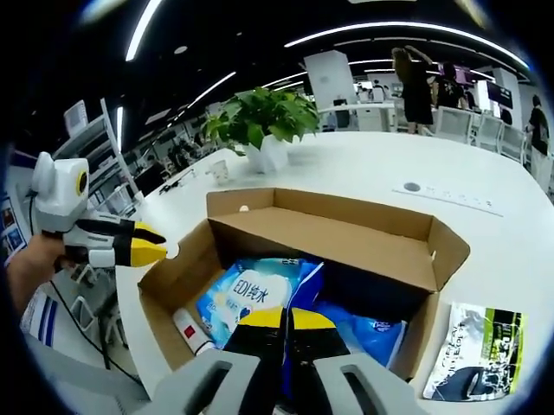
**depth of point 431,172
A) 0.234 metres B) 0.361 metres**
B

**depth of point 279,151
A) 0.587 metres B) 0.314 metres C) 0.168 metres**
A

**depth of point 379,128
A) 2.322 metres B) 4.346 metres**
A

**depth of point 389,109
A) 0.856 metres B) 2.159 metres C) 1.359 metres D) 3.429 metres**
B

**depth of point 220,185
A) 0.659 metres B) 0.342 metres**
A

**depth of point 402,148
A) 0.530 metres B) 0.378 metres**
A

